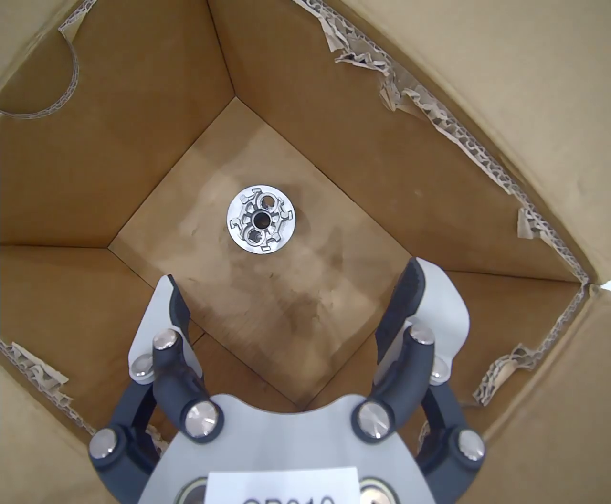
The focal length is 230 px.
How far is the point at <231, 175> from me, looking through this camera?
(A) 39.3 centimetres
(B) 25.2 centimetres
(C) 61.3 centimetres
B
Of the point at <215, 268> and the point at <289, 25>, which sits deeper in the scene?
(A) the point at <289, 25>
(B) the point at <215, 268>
B
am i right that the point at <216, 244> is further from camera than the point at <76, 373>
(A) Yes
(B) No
A
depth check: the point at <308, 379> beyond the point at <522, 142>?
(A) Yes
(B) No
A
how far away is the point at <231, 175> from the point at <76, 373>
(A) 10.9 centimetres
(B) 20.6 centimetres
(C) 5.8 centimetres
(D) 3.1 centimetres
B
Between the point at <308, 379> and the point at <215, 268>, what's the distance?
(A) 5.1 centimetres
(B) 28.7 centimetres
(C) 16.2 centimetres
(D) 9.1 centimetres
C
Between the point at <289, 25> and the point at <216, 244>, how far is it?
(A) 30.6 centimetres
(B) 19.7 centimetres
B
